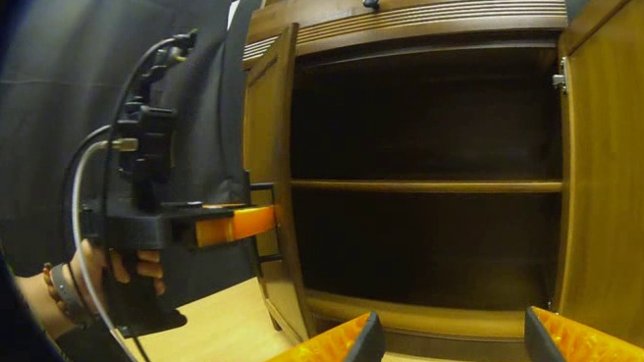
Input: At what distance from the camera does the spot at pixel x=381, y=280 appear?
a) 127.1 centimeters
b) 75.1 centimeters
Output: b
Input: Depth ordering question: the spot at pixel x=484, y=298 in front of the spot at pixel x=226, y=168 relative to the camera?
a) No
b) Yes
Output: b
Input: Which is more close to camera, the spot at pixel x=437, y=292 or the spot at pixel x=192, y=272?
a) the spot at pixel x=437, y=292
b) the spot at pixel x=192, y=272
Output: a
Input: What depth would a depth sensor at the camera report for the spot at pixel x=605, y=70?
a) 40.5 centimeters
b) 62.7 centimeters
c) 26.2 centimeters
d) 16.9 centimeters
Output: d
Input: What's the depth of the spot at pixel x=217, y=162 in this frame?
a) 218.6 centimeters
b) 128.9 centimeters
Output: b
